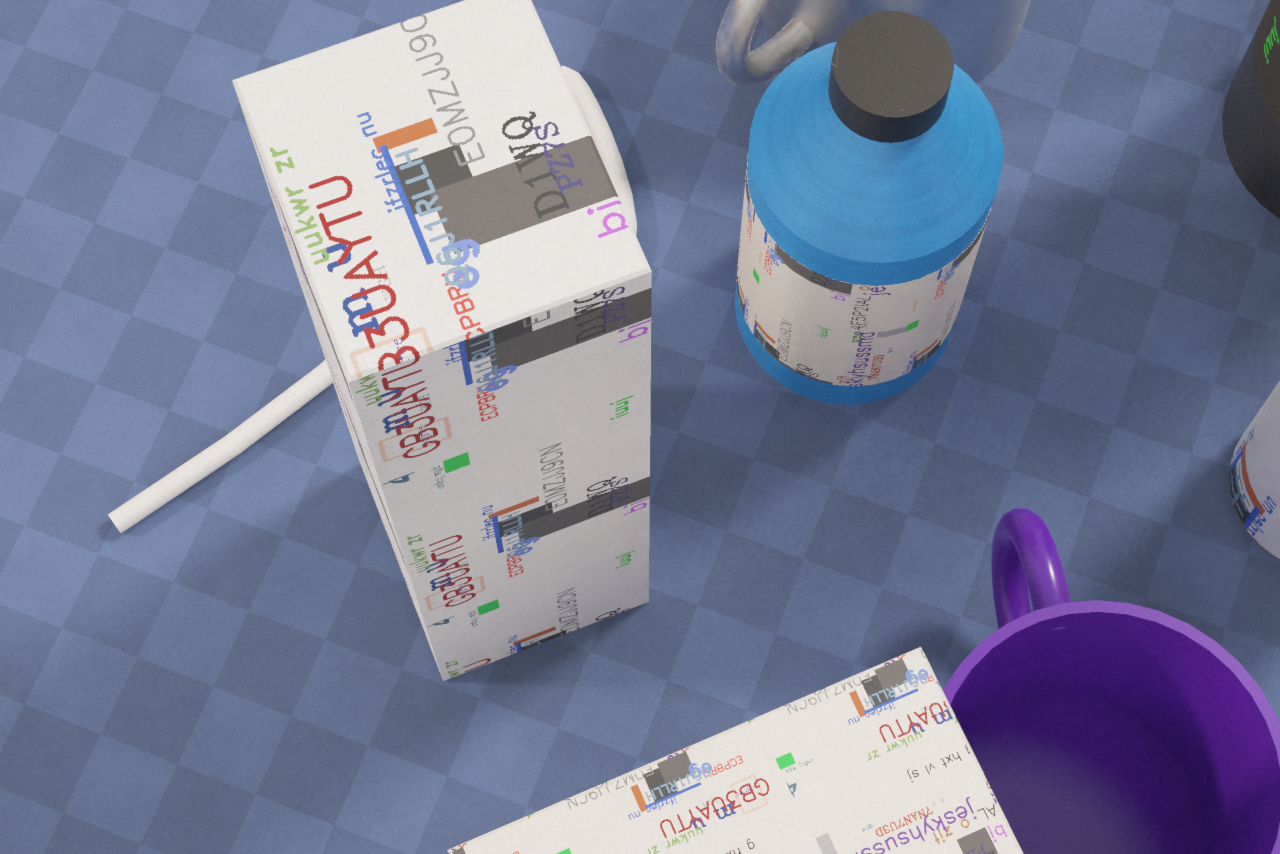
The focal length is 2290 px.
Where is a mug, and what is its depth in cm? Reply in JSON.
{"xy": [1112, 720], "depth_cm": 64.5}
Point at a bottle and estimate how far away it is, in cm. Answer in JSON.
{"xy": [864, 210], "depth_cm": 58.3}
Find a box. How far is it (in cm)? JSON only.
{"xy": [472, 317], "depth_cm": 44.6}
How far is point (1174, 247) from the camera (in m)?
0.70
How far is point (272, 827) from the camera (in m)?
0.64
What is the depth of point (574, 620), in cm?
64.9
